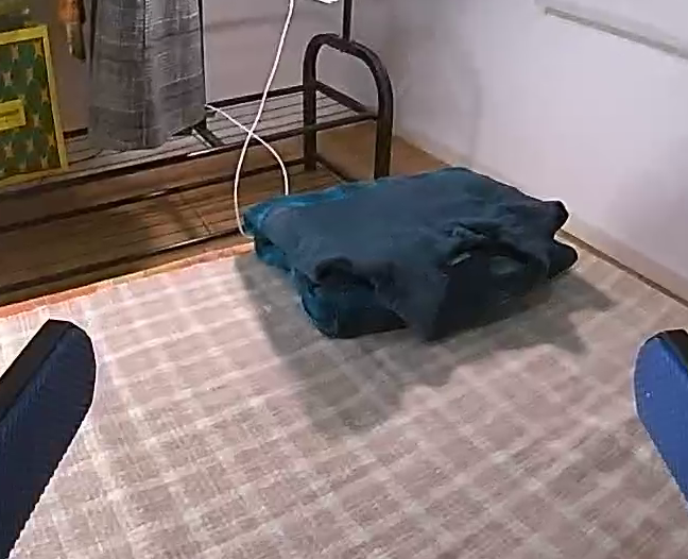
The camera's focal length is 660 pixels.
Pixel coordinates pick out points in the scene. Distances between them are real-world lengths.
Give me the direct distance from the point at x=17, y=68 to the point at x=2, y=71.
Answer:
28 mm
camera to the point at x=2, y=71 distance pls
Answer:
993 mm
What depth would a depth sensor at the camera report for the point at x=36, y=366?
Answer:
100 mm
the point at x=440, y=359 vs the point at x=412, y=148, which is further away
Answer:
the point at x=412, y=148
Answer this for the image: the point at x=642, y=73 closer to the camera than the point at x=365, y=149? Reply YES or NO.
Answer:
YES
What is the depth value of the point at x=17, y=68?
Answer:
1006 mm
